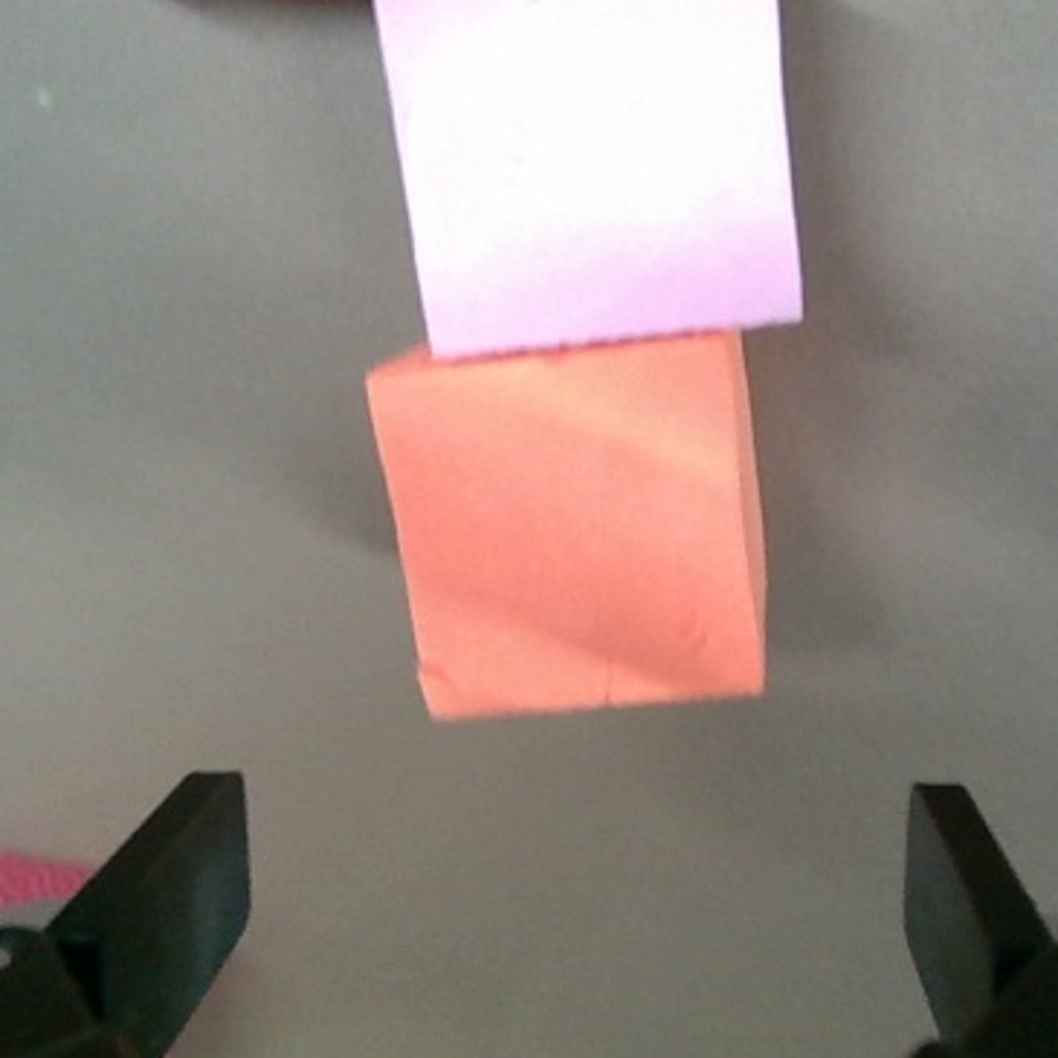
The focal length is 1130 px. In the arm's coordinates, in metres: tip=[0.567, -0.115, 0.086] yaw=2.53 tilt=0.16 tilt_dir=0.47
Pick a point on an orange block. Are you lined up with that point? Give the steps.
Orange block: at (572, 488)
Where the gripper would land: (633, 601)
Gap right in the image ≈ -0.004 m
Gap up in the image ≈ 0.045 m
Image right, in the arm's axes = (cos(yaw), sin(yaw)) = (cos(2.53), sin(2.53)) = (-0.819, 0.574)
Image up, in the arm's axes = (-sin(yaw), cos(yaw)) = (-0.574, -0.819)
Move = gap right × image right + gap up × image up = -0.004 × (-0.819, 0.574) + 0.045 × (-0.574, -0.819) = (-0.023, -0.039) m
Goal = tip + move = (0.567, -0.115) + (-0.023, -0.039) = (0.544, -0.154) m
Distance to move = √((-0.023)² + (-0.039)²) = 0.045 m
Lined up (within 0.02 m)? 0.045 ≥ 0.02, so no
